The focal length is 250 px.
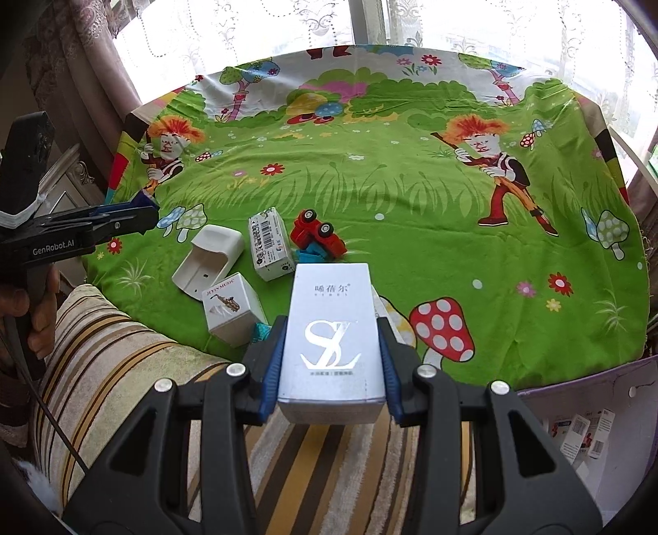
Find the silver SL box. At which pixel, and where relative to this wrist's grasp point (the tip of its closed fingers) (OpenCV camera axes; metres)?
[330,333], offset (-0.002, -0.002, -0.022)

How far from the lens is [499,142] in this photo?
321 mm

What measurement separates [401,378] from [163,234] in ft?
1.207

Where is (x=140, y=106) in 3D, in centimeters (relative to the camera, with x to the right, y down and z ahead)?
(-40.9, -31.8, 34.9)

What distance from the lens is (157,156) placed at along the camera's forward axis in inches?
15.65

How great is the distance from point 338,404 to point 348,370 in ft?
0.048

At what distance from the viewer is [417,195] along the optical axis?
282 millimetres

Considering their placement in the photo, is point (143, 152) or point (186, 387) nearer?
point (186, 387)

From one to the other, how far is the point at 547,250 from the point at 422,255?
0.157m

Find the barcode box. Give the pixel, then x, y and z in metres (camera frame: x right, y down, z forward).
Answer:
[269,247], at (-0.060, -0.008, 0.233)

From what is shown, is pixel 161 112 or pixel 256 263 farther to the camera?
pixel 161 112

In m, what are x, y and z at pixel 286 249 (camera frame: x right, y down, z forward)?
(-0.043, -0.006, 0.230)

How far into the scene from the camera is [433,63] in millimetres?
401

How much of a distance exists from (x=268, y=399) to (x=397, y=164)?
1.063ft

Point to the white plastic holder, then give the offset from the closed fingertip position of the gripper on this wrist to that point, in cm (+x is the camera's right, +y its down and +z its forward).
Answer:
(208,259), offset (-14.0, -3.2, 12.9)

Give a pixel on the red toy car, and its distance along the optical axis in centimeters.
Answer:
[317, 235], 22.6 centimeters

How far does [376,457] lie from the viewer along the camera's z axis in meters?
0.096

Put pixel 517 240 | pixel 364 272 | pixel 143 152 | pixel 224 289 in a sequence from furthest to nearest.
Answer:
pixel 143 152, pixel 517 240, pixel 224 289, pixel 364 272

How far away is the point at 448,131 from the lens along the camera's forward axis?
359 mm

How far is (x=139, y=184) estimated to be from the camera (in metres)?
0.383

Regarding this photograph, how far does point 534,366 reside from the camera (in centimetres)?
14.4
